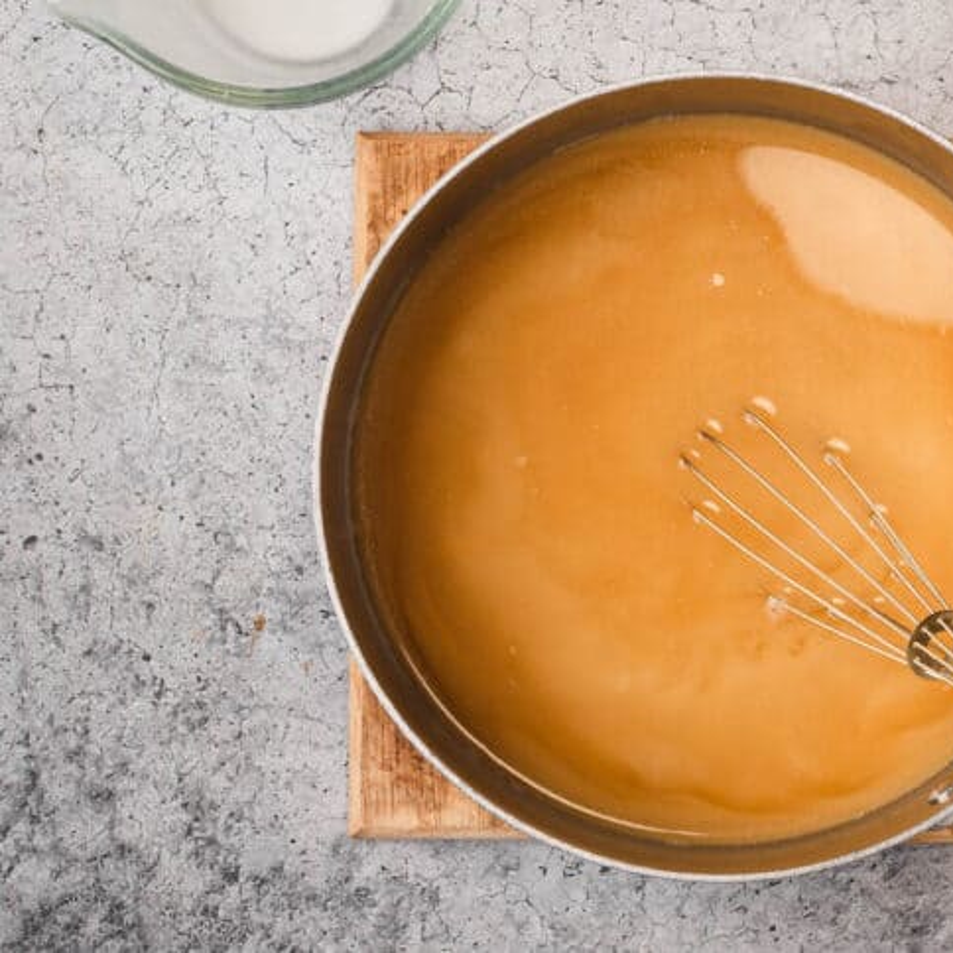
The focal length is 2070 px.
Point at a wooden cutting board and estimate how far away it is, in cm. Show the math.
Position in the image: (384, 747)
Opposite edges: (479, 138), (520, 835)
Size in pixels = √((520 − 479)² + (835 − 138)²) = 698 px
Actual size ≈ 21.9 cm
Depth = focal length × actual size / size in pixels = 2070 × 21.9 / 698 = 64.9 cm
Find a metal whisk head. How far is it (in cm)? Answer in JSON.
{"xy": [865, 564], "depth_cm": 62.4}
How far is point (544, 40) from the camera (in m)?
0.699
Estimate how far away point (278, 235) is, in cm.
70.1
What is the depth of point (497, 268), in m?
0.621
